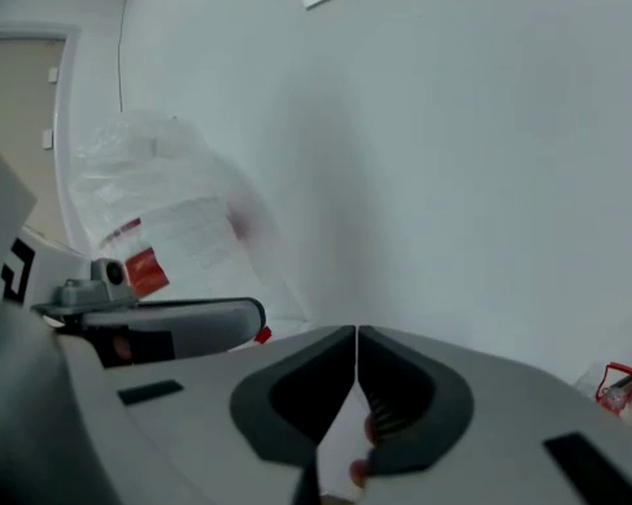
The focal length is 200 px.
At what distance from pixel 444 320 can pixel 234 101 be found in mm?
592

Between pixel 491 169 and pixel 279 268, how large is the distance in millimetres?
424

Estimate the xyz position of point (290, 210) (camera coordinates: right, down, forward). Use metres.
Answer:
(-0.049, -0.076, 0.360)

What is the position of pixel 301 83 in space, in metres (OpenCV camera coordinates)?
(-0.035, -0.275, 0.259)

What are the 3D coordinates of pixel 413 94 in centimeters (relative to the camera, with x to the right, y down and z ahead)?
(13.1, -22.4, 20.2)

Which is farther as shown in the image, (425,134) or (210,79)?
(210,79)

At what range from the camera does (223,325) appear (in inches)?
4.05

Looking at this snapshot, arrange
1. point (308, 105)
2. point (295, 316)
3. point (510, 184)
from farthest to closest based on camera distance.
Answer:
1. point (295, 316)
2. point (308, 105)
3. point (510, 184)

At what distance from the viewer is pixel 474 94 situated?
0.537 feet

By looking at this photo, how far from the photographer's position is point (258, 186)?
0.37 meters

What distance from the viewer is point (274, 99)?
28.8 cm

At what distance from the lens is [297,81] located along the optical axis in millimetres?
259

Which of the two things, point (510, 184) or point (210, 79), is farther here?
point (210, 79)

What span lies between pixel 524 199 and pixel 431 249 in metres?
0.17

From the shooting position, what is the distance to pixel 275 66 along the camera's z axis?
0.26 metres

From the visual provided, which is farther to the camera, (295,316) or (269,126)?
(295,316)

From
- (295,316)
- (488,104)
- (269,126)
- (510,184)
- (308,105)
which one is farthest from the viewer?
(295,316)

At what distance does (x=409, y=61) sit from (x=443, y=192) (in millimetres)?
205

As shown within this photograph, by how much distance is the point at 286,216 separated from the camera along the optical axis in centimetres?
36.8

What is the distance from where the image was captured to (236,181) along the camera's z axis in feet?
1.27

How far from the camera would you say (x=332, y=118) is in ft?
0.87

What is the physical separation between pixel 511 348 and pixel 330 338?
47.3cm

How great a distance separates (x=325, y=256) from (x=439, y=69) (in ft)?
1.18
